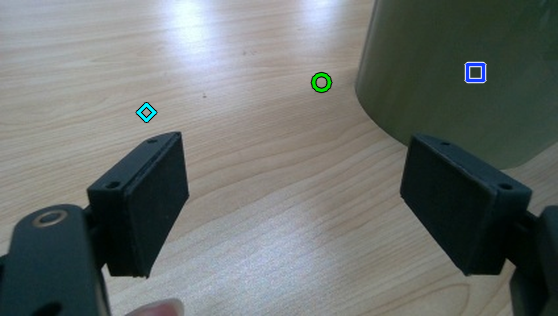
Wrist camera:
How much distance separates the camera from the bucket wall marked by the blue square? 16.1 cm.
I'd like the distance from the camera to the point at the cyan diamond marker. 22.0 cm.
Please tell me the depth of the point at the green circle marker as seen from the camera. 26.6 cm.
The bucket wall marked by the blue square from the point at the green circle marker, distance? 12.8 cm.
